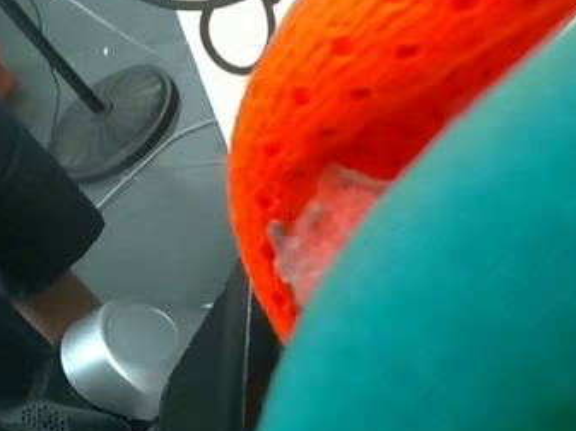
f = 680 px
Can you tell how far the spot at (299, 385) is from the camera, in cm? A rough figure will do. 6 cm
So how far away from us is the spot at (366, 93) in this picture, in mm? 64 mm
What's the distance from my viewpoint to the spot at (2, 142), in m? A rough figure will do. 0.79 m
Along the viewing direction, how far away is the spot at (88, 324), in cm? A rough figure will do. 44 cm
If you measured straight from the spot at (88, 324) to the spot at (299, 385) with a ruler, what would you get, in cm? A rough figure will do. 40 cm
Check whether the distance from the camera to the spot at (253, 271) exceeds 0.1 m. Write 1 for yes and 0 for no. 0
